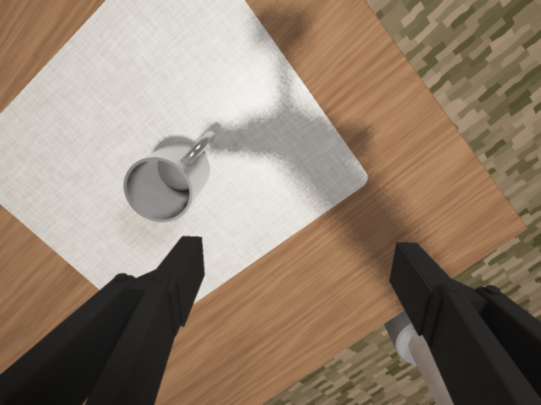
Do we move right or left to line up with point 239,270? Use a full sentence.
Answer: To line up with point 239,270, the gripper must shift left.
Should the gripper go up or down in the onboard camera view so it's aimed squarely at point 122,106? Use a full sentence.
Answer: The gripper, to aim squarely at point 122,106, must move in the image up.
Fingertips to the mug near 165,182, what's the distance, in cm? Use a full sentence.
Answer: The mug near 165,182 lies roughly 27.8 centimeters from the fingertips.
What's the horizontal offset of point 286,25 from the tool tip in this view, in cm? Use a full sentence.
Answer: The side-to-side move that centers the gripper on point 286,25 is 0.5 centimeters left.
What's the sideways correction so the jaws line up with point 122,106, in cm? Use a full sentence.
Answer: The lateral shift required before the jaws line up with point 122,106 is 19.5 centimeters left.
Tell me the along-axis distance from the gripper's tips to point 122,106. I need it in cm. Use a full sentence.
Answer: The gripper's remaining advance to be level with point 122,106 is 23.4 centimeters.
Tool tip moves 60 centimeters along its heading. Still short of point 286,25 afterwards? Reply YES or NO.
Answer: NO
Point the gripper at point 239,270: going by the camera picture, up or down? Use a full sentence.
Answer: To face point 239,270 head-on, the arm should shift in its camera frame down.
